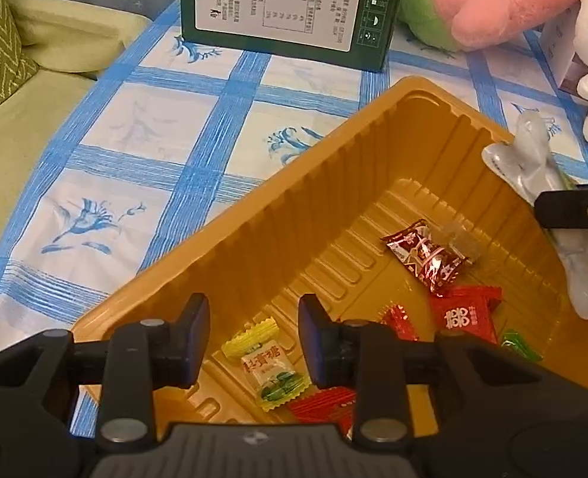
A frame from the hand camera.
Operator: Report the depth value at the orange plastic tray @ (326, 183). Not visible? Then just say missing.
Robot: The estimated depth of the orange plastic tray @ (326, 183) from the camera is 0.243 m.
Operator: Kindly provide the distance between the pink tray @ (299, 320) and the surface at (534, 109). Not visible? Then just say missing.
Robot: missing
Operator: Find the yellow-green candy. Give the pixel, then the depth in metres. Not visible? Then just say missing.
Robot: (266, 370), 0.221 m
